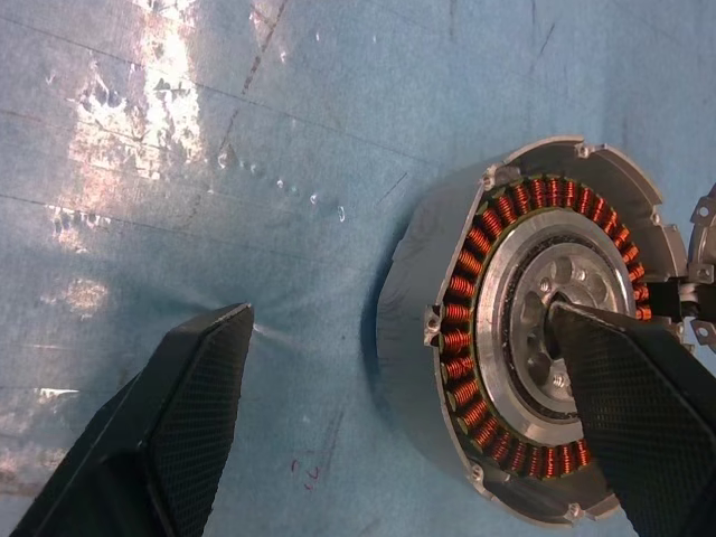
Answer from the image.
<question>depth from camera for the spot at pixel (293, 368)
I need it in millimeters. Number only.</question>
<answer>114</answer>
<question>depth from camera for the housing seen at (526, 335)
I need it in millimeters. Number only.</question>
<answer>113</answer>
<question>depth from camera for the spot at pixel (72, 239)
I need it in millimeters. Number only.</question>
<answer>92</answer>
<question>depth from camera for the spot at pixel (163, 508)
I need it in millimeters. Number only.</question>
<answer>60</answer>
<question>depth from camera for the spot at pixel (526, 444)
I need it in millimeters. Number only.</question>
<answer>115</answer>
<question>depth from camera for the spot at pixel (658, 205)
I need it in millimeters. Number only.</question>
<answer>130</answer>
